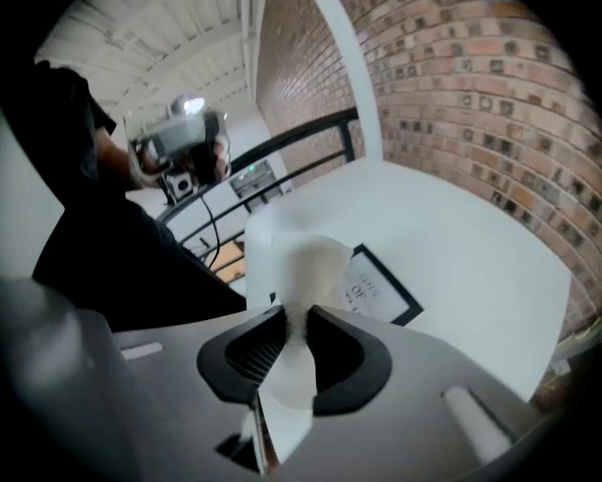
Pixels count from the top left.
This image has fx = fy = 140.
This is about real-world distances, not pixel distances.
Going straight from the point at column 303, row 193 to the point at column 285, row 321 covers 50.2 centimeters.
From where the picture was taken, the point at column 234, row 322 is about 7.2 centimeters away.
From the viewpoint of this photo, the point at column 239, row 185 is 454.6 centimeters away.
